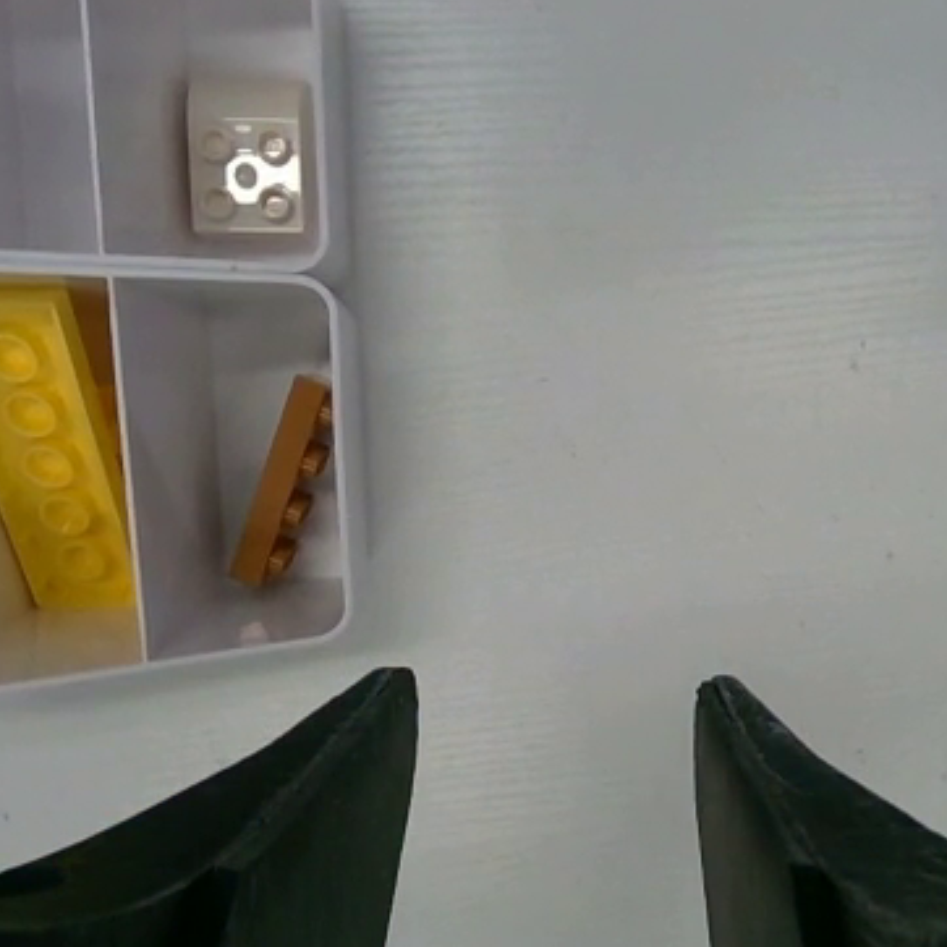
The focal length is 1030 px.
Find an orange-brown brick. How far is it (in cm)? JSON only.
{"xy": [283, 480], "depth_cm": 29.6}
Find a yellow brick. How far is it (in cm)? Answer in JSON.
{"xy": [27, 443], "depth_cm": 26.7}
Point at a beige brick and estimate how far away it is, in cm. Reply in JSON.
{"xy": [249, 160], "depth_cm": 29.1}
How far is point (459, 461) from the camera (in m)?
0.337
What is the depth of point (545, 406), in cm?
33.7
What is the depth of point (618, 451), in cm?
34.3
